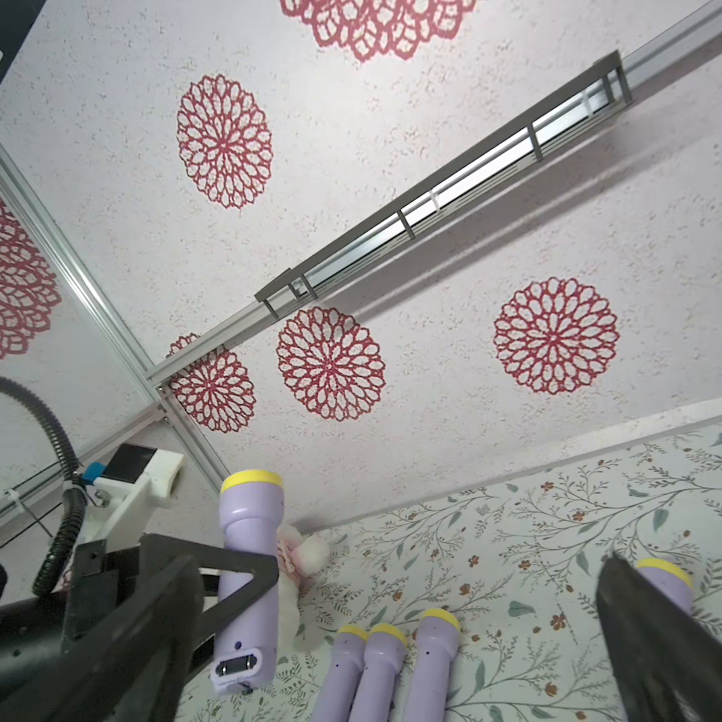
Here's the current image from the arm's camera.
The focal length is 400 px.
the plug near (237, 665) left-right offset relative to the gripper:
Left 8.9cm.
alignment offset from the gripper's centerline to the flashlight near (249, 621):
Left 8.8cm and down 14.3cm.
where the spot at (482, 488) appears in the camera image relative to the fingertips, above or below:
Above.
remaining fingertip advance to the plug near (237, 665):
6.1cm.
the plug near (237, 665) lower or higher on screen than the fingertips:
Lower.
